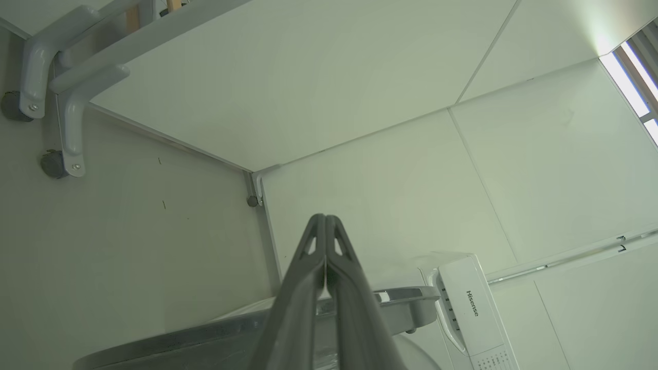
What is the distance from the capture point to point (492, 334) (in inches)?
18.34

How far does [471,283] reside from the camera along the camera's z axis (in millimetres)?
497

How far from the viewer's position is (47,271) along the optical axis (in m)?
0.479

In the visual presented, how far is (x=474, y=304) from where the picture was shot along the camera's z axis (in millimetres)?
487

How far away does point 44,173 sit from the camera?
54.0cm

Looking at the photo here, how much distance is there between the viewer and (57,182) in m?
0.553

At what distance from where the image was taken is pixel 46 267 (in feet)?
1.568

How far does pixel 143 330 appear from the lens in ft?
2.033

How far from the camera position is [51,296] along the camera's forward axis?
0.466m
